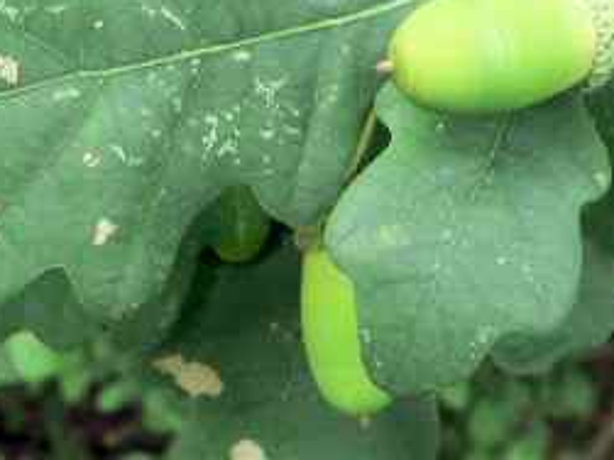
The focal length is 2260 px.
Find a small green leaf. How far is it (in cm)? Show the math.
Position in the image: (468, 233)
Endpoints: (370, 368), (568, 96)
Size in pixels = √((568 − 370)² + (368 − 96)²) = 336 px
True size ≈ 4.4 cm
Depth = focal length × true size ÷ size in pixels = 2260 × 4.4 ÷ 336 = 29.6 cm
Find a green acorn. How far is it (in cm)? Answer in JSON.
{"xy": [512, 40], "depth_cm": 27.0}
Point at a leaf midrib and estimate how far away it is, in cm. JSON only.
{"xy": [196, 52], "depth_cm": 30.7}
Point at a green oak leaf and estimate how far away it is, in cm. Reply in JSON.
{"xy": [64, 77], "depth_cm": 30.3}
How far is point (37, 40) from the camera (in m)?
0.302
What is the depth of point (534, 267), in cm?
29.6
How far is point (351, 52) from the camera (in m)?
0.313
